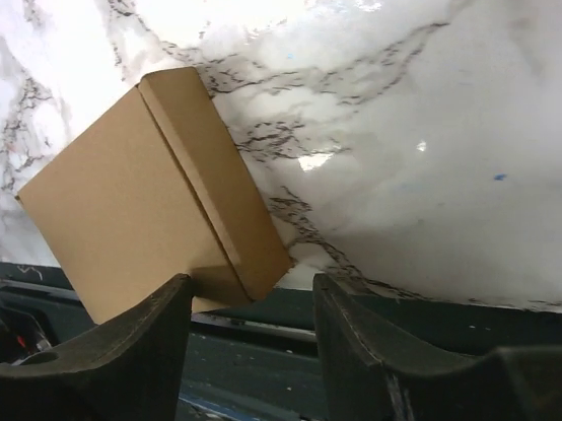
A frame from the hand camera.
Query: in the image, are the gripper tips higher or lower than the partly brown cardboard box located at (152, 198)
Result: The gripper tips are lower in the image.
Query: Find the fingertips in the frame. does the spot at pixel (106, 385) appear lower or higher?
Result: In the frame, the spot at pixel (106, 385) appears lower than the fingertips.
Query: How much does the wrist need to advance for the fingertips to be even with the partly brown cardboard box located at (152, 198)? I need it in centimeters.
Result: Roughly 2.0 centimeters ahead of the tips.
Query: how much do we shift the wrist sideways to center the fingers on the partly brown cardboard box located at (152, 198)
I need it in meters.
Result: Best guess: 0.035 meters left.
